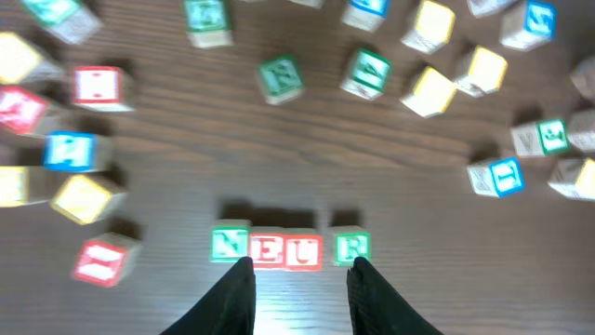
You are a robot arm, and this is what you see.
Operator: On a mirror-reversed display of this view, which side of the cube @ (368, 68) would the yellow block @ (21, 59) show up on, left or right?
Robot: right
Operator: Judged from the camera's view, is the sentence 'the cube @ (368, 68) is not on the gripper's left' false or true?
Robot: true
